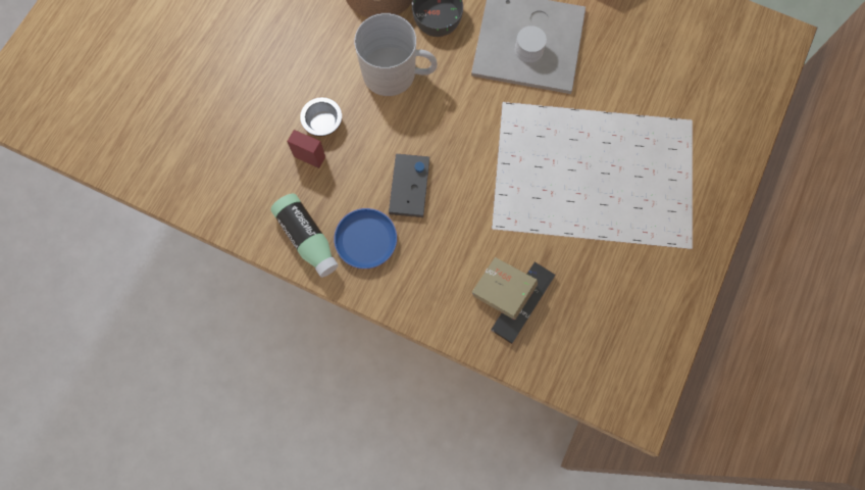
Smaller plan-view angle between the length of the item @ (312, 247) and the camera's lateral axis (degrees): 55 degrees
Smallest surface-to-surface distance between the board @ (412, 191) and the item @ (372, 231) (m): 0.007 meters
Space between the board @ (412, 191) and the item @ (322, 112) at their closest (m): 0.097 meters
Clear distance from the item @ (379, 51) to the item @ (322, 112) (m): 0.060 meters
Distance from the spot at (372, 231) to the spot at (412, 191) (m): 0.084 meters
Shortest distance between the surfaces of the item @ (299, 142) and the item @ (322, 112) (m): 0.018 meters
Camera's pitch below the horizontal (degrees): 74 degrees
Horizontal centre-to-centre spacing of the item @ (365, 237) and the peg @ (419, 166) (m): 0.136 meters
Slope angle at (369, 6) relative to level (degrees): 89 degrees
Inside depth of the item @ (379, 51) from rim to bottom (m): 0.085 meters
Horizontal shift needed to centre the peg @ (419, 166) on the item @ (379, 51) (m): 0.176 meters
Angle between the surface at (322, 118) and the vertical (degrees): 90 degrees
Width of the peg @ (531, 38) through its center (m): 0.046 meters
